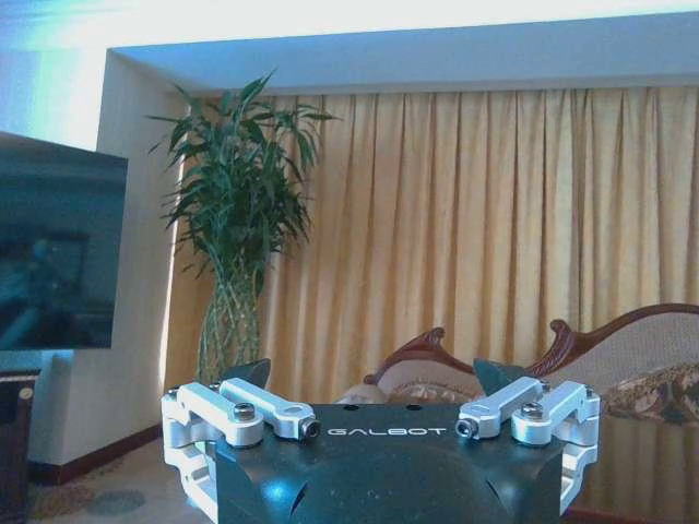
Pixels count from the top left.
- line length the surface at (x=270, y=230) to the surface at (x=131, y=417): 1.5 m
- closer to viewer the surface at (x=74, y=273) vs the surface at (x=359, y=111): The surface at (x=74, y=273)
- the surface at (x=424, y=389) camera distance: 1.8 m
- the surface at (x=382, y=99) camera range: 2.8 m
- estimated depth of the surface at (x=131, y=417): 2.6 m
